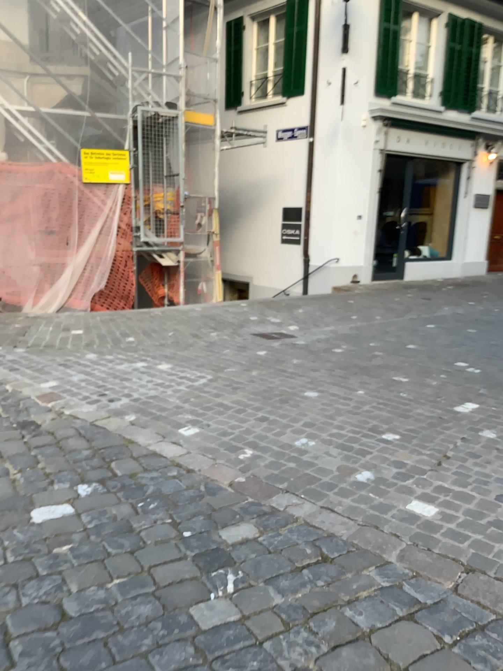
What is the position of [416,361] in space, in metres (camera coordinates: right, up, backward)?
(1.46, -0.29, -4.93)

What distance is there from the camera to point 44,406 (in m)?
3.62

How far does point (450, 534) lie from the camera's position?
2217 mm

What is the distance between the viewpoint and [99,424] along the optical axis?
11.0ft

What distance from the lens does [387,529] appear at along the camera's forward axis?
2262 millimetres

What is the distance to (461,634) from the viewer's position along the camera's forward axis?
1.70 m

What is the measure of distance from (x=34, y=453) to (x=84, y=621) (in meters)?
1.37

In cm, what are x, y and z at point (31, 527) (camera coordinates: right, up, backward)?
(-87, -78, -222)

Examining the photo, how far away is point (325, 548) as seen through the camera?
214cm

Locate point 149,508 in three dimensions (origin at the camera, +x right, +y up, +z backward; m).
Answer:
(-0.43, -0.77, -2.41)

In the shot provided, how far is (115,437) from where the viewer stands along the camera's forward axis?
3.16 m

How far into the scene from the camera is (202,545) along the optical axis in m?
2.15

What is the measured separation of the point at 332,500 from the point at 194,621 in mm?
965

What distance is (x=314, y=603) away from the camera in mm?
1813

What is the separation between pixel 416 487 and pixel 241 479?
0.82 m

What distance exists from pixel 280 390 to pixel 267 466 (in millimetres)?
1261

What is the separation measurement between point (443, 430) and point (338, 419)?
0.62 meters

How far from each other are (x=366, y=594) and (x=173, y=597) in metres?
0.64
